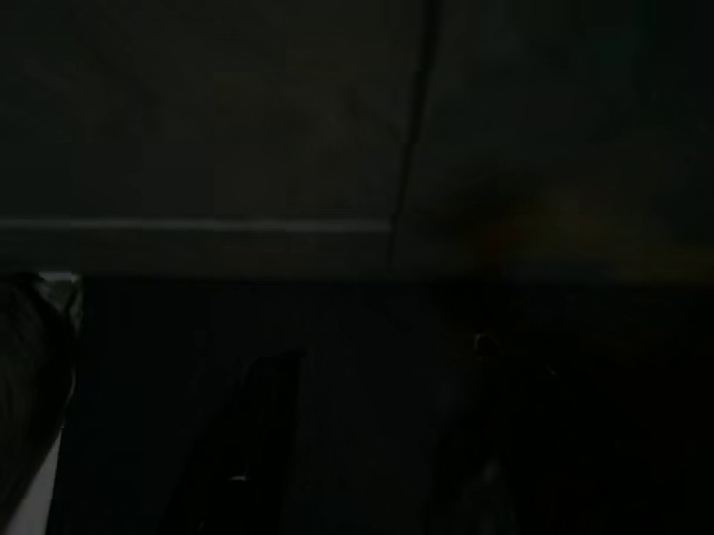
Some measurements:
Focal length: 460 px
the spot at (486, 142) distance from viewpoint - 8 inches
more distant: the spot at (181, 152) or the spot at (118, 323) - The spot at (118, 323)
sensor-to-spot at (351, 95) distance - 7 inches
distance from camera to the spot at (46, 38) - 6 inches
